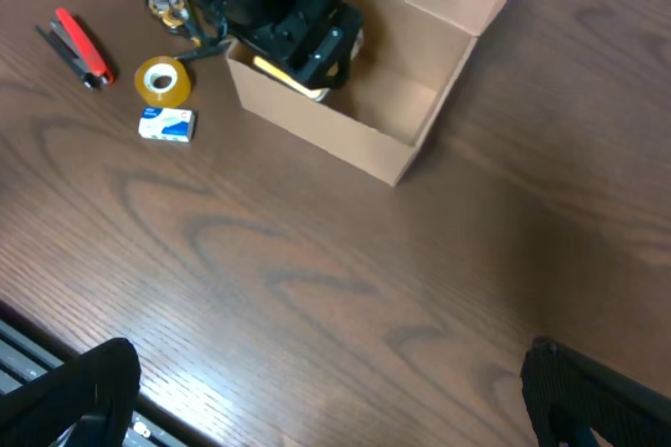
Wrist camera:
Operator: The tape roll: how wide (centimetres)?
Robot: 5.3 centimetres
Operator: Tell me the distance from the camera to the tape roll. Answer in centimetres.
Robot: 44.6 centimetres
